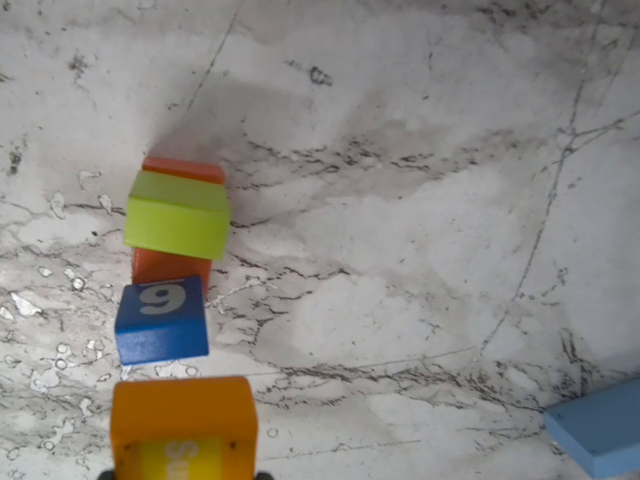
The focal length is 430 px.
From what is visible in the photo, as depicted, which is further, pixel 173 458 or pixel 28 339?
pixel 28 339

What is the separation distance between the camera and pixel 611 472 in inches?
9.02

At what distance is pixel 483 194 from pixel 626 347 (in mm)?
109

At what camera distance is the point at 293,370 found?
7.96 inches

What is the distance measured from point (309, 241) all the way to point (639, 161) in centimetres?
12.7

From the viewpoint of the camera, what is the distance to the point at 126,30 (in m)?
0.135

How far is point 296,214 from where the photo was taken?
17.6 cm

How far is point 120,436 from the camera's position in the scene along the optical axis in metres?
0.073

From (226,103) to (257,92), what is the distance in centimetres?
1.1

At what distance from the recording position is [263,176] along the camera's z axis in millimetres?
167

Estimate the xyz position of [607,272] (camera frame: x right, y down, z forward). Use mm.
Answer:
(115, 14, 226)

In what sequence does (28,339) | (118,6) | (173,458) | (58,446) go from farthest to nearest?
(58,446)
(28,339)
(118,6)
(173,458)

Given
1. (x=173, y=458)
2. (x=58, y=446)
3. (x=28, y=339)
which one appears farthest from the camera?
(x=58, y=446)

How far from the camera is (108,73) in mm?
137

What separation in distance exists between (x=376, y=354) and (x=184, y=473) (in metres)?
0.140

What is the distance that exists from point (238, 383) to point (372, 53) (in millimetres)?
122

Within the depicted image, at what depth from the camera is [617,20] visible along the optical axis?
0.609 ft

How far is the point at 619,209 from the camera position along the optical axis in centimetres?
21.5

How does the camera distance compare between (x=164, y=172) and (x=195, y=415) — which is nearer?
(x=195, y=415)

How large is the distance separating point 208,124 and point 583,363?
204 mm

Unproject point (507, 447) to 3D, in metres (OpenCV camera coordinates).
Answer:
(0.090, 0.100, 0.254)

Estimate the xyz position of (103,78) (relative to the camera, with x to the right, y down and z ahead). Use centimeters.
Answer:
(-7.5, -5.4, 13.7)

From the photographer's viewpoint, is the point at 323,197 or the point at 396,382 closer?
the point at 323,197
